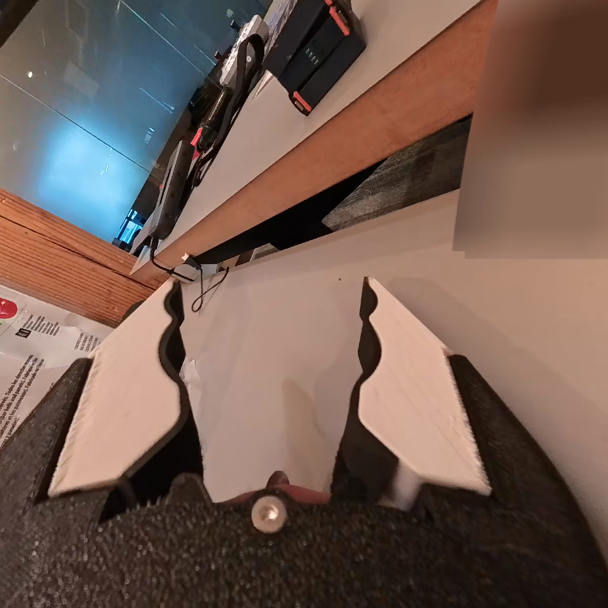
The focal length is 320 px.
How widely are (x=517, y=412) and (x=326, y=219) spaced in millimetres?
377

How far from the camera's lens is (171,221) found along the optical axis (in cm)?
40.4

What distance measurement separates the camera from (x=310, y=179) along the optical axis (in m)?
0.19

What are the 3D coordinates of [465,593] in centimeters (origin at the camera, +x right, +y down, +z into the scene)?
(2.2, 3.9, 4.4)

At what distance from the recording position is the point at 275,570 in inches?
1.73

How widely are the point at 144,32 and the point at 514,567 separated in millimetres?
3041

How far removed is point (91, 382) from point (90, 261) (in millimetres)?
772

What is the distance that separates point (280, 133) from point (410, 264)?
119 millimetres

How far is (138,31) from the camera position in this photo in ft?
6.88

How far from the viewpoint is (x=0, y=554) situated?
45 mm

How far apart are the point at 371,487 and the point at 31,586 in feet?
0.18

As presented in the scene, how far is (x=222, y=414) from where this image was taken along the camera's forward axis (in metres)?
0.23

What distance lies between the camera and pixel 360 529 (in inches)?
1.95

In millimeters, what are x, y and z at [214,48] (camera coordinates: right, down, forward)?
(-741, -2072, 2551)

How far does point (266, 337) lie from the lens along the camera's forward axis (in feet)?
0.75

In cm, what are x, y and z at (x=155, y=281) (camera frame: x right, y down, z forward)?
(-38.7, -5.9, 78.2)

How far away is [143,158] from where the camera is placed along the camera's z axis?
2099mm
